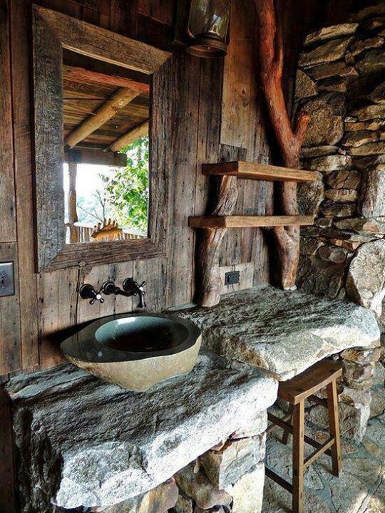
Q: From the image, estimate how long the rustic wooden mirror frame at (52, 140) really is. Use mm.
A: Approximately 907 millimeters.
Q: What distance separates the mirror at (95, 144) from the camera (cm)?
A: Approximately 184.5 centimeters.
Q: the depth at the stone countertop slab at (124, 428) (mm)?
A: Approximately 1470 millimeters.
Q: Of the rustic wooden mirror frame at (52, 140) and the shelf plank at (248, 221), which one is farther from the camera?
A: The shelf plank.
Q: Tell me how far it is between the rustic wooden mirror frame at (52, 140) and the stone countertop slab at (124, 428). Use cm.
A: Approximately 102.7 centimeters.
